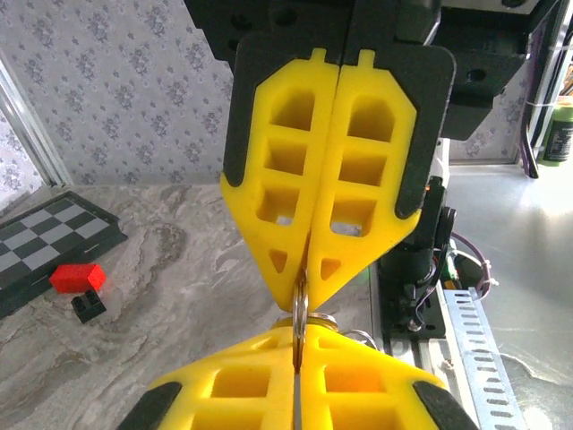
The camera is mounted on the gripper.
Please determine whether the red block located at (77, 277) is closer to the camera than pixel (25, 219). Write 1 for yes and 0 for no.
1

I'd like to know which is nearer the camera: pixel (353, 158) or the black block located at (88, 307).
pixel (353, 158)

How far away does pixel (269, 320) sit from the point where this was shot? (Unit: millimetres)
around 431 millimetres

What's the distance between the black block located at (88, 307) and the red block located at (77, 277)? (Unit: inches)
around 2.3 inches

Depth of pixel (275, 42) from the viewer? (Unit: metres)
around 0.088 metres

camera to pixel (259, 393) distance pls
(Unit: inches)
around 2.8 inches

